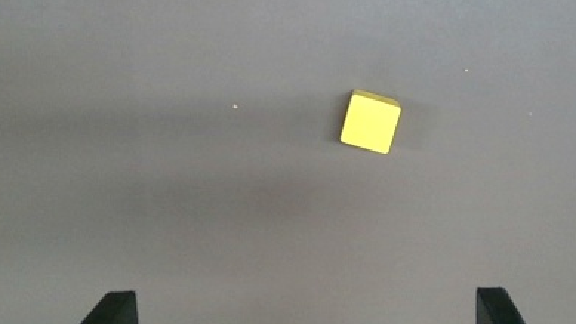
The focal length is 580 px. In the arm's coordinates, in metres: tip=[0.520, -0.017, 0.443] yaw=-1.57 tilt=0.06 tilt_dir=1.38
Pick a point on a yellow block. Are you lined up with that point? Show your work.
Yellow block: pixel (373, 114)
Spot straight below the gripper: (355, 109)
Gap right in the image ≈ 0.018 m
Gap up in the image ≈ -0.005 m
Image right, in the arm's axes = (cos(yaw), sin(yaw)) = (cos(-1.57), sin(-1.57)) = (0.001, -1.000)
Image up, in the arm's axes = (-sin(yaw), cos(yaw)) = (1.000, 0.001)
Move = gap right * image right + gap up * image up = 0.018 * (0.001, -1.000) + (-0.005) * (1.000, 0.001) = (-0.005, -0.018) m
Target = tip + move = (0.520, -0.017) + (-0.005, -0.018) = (0.515, -0.035) m
Distance to move = sqrt((-0.005)^2 + (-0.018)^2) = 0.019 m
Lined up (within 0.02 m)? 0.019 < 0.02, so yes
